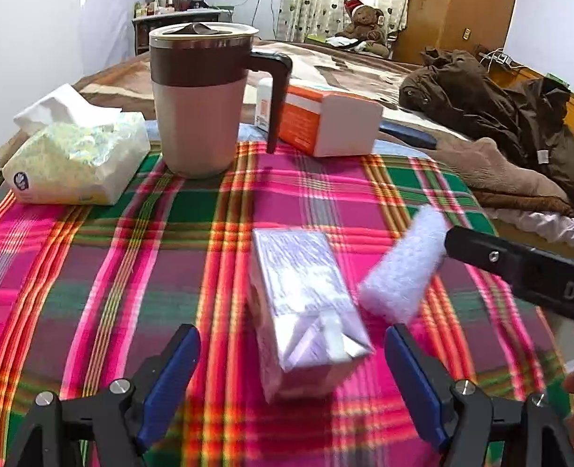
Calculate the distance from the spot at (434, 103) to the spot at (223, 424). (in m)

0.853 m

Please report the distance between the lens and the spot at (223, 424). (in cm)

11.2 cm

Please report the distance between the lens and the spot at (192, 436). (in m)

0.105 m

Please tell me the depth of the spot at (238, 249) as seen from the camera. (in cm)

19.6 cm

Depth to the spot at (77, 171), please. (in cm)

18.0 cm

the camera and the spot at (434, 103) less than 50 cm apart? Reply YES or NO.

NO

